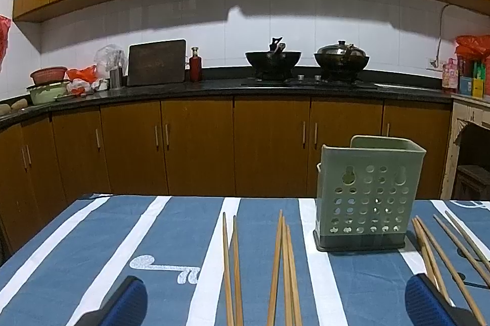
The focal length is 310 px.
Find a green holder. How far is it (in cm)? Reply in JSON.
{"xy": [364, 195], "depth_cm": 37.6}
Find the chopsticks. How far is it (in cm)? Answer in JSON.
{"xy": [237, 283], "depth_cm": 33.7}
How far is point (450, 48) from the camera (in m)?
1.840
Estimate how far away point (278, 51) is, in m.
1.452
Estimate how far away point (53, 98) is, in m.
1.659
